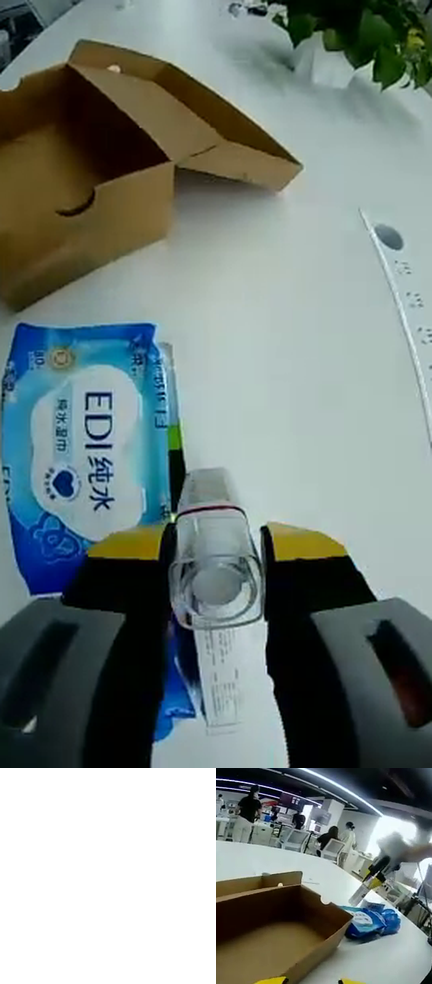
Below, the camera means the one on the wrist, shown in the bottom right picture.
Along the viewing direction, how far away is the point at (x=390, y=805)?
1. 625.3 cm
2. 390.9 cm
2
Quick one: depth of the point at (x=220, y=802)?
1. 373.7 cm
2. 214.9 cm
1
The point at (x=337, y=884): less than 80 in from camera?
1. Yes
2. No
1
